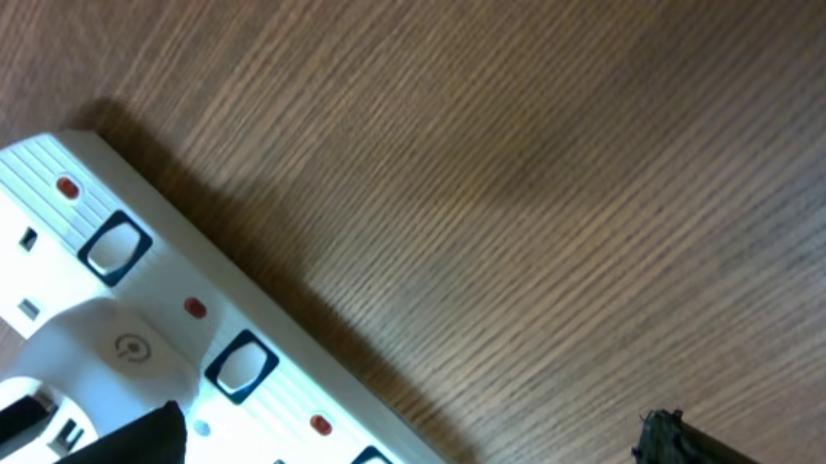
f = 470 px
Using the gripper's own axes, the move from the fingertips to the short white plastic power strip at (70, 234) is eleven centimetres left, two centimetres up and seven centimetres forward.
